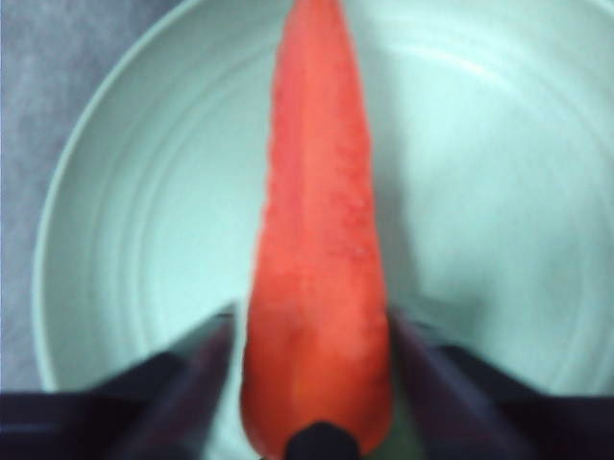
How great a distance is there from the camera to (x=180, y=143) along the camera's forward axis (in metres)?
0.162

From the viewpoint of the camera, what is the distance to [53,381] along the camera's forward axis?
0.135m

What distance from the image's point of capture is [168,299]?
159 mm

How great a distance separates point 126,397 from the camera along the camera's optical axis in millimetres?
76

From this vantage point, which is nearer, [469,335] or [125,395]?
[125,395]

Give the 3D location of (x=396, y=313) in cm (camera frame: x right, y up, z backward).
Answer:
(2.6, -2.4, -12.3)

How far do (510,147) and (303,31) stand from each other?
72 millimetres

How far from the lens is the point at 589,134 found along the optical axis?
0.409 ft

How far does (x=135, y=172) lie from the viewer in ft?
0.520

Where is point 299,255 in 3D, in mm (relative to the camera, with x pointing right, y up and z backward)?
(-2, -6, -107)

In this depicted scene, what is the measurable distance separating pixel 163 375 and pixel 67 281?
80 mm

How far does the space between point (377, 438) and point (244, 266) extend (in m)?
0.072

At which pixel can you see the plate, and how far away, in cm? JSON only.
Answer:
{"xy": [501, 191], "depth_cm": 13.4}

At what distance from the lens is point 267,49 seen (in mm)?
152

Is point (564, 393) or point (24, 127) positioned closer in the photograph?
point (564, 393)

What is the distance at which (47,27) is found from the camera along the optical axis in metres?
0.193

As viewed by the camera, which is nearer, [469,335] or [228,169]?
[469,335]

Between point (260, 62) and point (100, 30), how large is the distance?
8.1 cm

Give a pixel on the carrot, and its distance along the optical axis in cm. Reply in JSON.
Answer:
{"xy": [321, 239], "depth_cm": 10.8}
